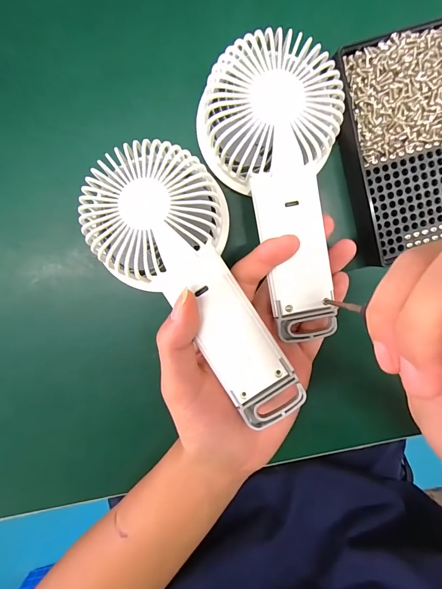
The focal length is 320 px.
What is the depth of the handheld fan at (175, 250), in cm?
19.3
